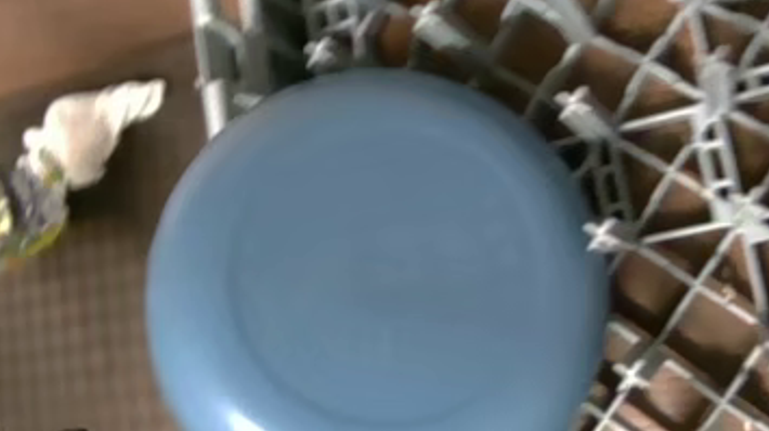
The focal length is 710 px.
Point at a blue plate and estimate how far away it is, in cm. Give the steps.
Pixel: (378, 299)
Edge pixels: (184, 430), (568, 174)
Span in pixels = sqrt((568 - 184)**2 + (430 - 174)**2) = 462 px
Real span ~ 18.1 cm
Distance = focal length * real span / span in pixels = 710 * 18.1 / 462 = 27.8 cm
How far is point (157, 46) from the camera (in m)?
0.459
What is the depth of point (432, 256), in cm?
27.1
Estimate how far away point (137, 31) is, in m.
0.467
